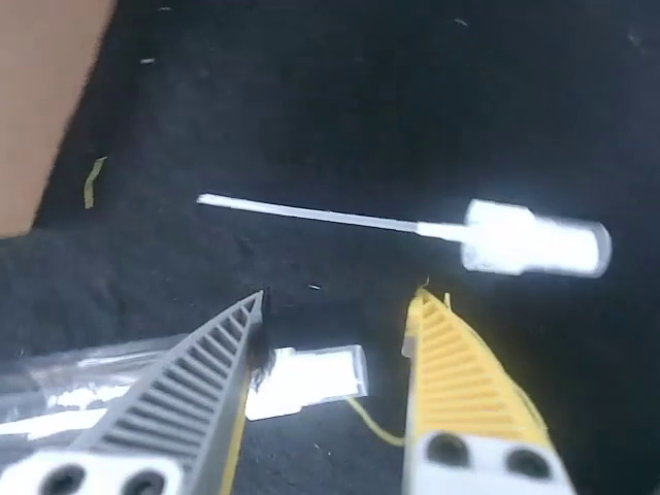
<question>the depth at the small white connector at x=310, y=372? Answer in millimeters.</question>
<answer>It's roughly 166 mm from the lens.</answer>
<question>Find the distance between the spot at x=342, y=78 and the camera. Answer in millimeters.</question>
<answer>That's 179 mm.</answer>
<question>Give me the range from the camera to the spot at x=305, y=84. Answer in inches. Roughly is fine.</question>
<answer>Roughly 7 in.</answer>
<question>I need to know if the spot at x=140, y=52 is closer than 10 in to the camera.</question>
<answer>yep</answer>
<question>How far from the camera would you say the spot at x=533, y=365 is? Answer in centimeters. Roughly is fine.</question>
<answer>It's 17 cm away.</answer>
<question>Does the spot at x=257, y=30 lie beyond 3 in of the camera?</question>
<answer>yep</answer>
